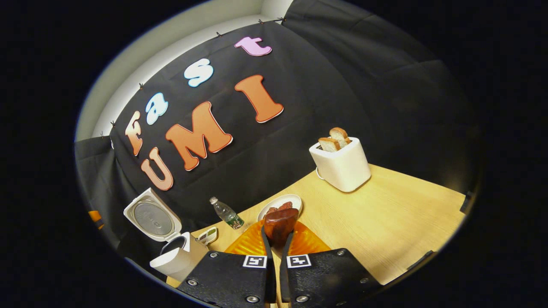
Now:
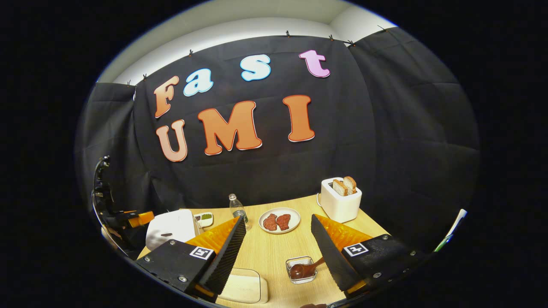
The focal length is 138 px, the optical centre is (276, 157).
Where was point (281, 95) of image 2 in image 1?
[231, 85]
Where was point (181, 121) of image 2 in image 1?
[155, 149]
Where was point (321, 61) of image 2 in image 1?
[258, 42]
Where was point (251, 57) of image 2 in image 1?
[191, 65]
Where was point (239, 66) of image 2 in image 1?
[184, 78]
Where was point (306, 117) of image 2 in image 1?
[266, 94]
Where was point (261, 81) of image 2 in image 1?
[207, 81]
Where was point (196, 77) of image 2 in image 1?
[152, 104]
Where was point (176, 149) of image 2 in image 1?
[163, 177]
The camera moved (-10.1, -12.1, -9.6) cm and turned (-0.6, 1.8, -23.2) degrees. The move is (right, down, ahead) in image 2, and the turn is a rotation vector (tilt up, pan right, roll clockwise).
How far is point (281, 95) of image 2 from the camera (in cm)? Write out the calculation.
Match in image 1: (231, 85)
Lens distortion: too large to triangulate
Depth ≈ 72.3 cm
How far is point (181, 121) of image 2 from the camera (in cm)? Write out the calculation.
Match in image 1: (155, 149)
Lens distortion: too large to triangulate
Depth ≈ 71.1 cm
